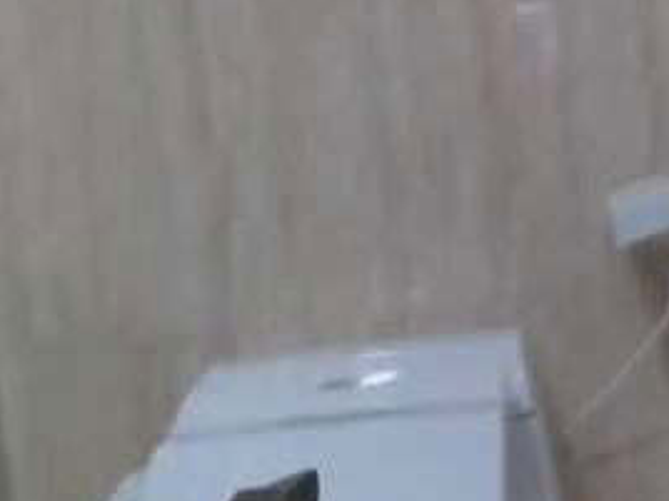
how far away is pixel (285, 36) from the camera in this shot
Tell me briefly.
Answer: Estimated at 1.140 m.
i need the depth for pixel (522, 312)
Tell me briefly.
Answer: Looks like 1.118 m.
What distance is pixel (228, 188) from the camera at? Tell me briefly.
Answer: It's roughly 1.188 m from the lens.
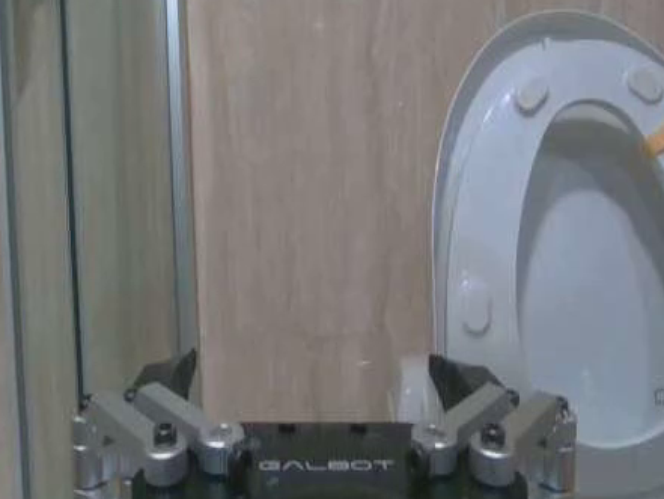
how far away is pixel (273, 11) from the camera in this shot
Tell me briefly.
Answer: Estimated at 0.914 m.
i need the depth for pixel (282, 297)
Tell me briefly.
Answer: Looks like 0.961 m.
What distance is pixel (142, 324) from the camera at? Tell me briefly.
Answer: It's roughly 0.788 m from the lens.
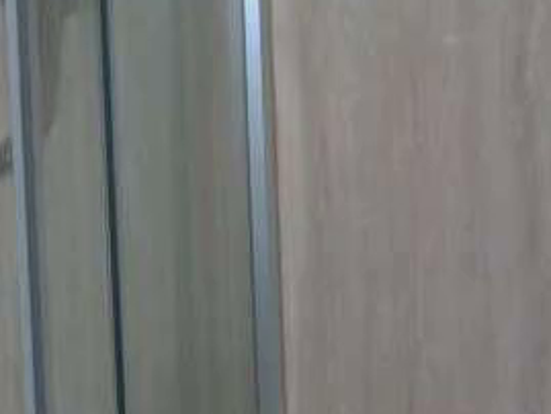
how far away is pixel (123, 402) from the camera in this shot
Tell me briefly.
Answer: Estimated at 0.647 m.
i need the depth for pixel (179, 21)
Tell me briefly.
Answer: Looks like 0.834 m.
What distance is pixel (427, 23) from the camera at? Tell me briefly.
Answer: It's roughly 0.933 m from the lens.
